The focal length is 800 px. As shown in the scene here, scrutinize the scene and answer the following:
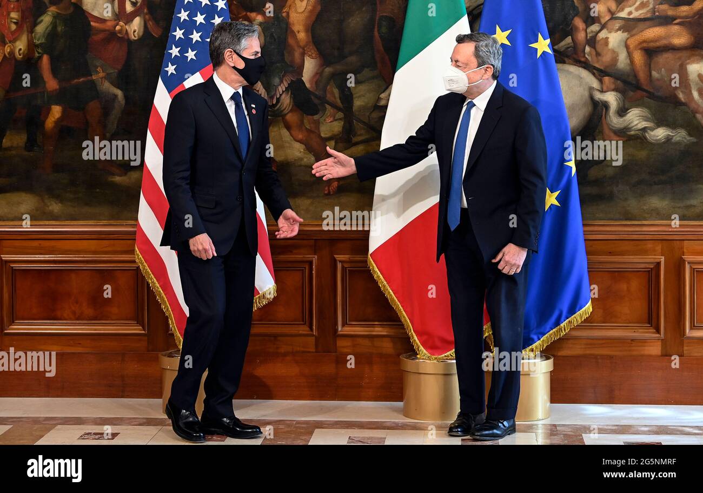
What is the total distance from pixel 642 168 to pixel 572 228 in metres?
0.72

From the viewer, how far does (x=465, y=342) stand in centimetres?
415

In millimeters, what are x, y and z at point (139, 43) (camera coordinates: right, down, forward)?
(-1352, -1292, 5082)

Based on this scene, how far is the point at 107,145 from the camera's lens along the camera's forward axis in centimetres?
512

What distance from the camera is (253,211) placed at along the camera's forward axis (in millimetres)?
4125

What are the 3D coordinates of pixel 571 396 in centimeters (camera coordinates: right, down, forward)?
(136, 92, 493)

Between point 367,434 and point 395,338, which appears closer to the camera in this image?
point 367,434

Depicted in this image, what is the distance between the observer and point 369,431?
4305 mm

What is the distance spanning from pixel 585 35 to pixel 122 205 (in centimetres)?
309

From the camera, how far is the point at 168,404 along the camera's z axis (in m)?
4.04

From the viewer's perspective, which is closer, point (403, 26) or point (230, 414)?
point (230, 414)

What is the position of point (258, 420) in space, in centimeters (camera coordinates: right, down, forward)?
(-53, 99, 454)

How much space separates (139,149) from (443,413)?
99.3 inches

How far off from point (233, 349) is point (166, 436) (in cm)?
57

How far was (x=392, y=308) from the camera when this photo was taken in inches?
199

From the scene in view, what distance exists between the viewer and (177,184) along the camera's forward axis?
3.88 meters

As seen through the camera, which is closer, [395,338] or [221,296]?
[221,296]

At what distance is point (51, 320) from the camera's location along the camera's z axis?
516 centimetres

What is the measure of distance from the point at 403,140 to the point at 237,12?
4.54 ft

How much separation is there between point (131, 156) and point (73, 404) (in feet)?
5.24

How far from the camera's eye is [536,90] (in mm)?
4590
